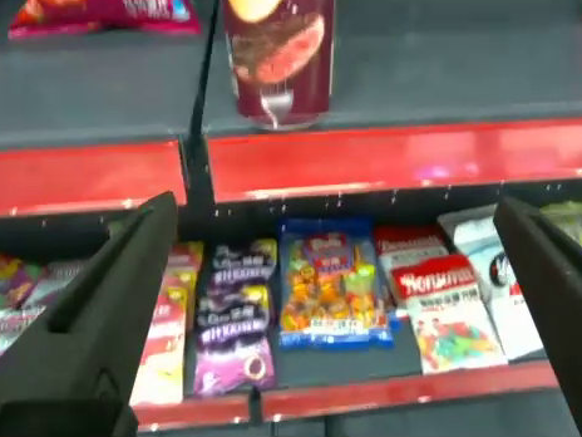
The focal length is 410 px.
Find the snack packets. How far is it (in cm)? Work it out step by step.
Location: (321, 295)
Edge pixels: (281, 285), (381, 283)
Span in pixels = √((381 - 281)² + (285 - 283)²) = 100 px
Actual span ≈ 15.4 cm
Distance from the camera = focal length · actual span / span in pixels = 410 · 15.4 / 100 = 63.1 cm
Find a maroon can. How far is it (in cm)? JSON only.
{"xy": [277, 57], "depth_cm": 22.8}
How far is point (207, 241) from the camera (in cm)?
71.7
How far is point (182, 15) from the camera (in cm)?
37.6
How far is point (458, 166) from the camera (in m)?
0.277
